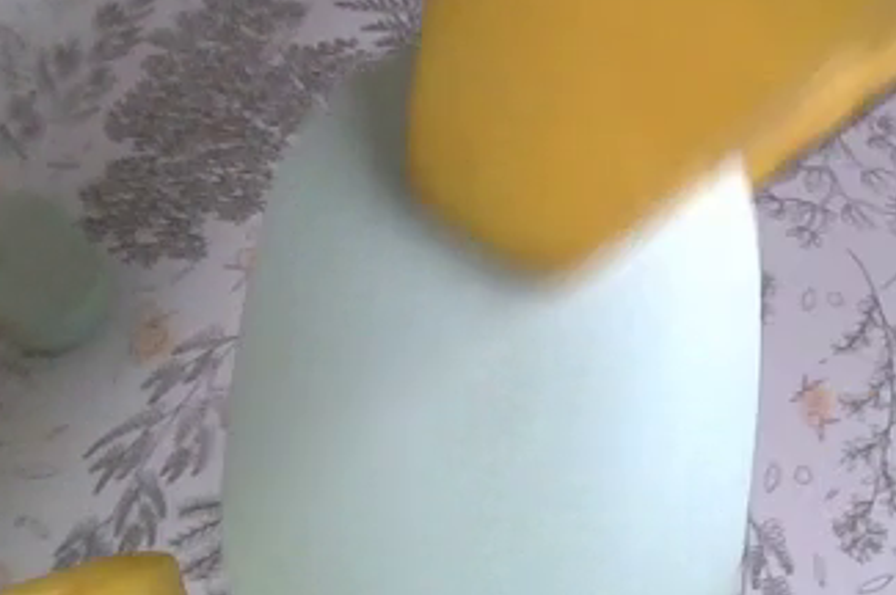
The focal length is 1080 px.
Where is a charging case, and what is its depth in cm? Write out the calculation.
Position in the image: (503, 483)
Edge pixels: (232, 392), (750, 473)
Span in pixels = sqrt((750 - 232)^2 + (473 - 392)^2) = 524 px
True span ≈ 4.0 cm
Depth = focal length * true span / span in pixels = 1080 * 4.0 / 524 = 8.2 cm
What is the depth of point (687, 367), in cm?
8.0
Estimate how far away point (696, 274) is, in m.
0.081
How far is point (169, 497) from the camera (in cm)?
33.9
